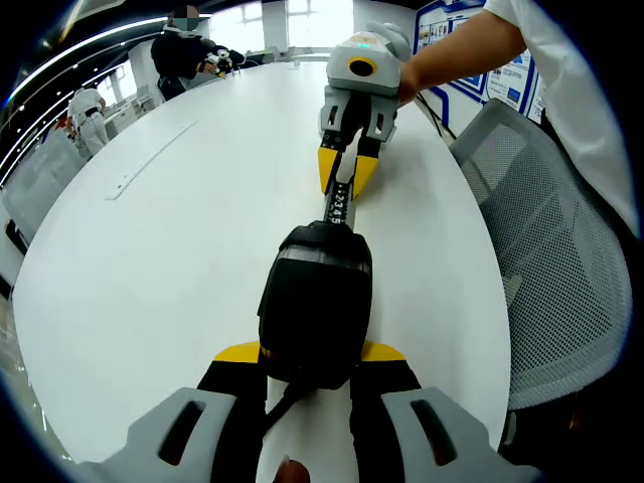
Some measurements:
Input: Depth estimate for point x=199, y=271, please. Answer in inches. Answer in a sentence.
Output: Point x=199, y=271 has a depth from the camera of 6.8 in.
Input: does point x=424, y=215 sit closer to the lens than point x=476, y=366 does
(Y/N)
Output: N
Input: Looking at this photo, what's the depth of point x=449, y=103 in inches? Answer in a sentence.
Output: Point x=449, y=103 has a depth from the camera of 76.1 in.
